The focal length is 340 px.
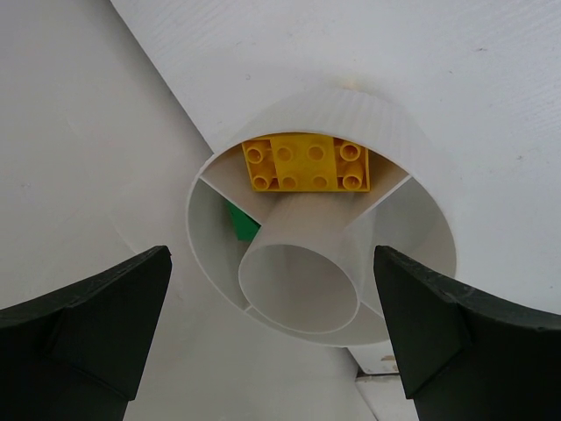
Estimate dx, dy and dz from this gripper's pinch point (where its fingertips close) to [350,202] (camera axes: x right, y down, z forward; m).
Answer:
(0.040, -0.023, 0.024)

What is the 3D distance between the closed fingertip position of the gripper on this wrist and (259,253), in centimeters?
1.9

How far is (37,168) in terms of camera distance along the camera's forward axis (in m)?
0.177

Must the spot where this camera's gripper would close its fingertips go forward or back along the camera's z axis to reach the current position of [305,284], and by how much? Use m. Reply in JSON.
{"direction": "forward", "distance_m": 0.040}

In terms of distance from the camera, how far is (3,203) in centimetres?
16.1

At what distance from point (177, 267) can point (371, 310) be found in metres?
0.130

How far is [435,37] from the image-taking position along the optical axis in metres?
0.189

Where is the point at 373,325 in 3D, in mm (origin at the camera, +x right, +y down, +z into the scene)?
(56, 67, 209)

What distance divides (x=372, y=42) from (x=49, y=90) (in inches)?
7.43

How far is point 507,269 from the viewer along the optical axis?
258mm

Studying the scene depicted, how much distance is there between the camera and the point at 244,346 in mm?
267

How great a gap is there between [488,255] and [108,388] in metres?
0.259

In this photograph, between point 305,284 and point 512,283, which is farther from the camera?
point 512,283

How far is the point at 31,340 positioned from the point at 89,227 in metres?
0.136

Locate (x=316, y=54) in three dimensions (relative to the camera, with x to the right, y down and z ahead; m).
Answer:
(0.021, -0.100, 0.212)

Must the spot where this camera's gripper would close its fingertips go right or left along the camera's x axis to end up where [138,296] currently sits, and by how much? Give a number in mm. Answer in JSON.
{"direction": "left", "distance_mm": 45}

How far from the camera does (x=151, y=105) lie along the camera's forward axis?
253mm

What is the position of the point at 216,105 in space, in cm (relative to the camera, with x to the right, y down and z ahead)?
(-4.9, -8.1, 25.3)

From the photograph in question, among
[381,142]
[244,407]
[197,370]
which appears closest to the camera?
[381,142]

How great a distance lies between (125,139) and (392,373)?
349 mm

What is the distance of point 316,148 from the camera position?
0.513 ft

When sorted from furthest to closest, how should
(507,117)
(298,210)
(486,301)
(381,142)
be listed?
1. (507,117)
2. (298,210)
3. (381,142)
4. (486,301)

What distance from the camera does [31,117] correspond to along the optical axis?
0.596ft

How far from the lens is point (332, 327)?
0.176 meters

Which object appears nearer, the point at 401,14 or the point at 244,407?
the point at 401,14

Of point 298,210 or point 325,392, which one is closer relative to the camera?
point 298,210

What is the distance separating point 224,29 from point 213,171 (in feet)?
0.351
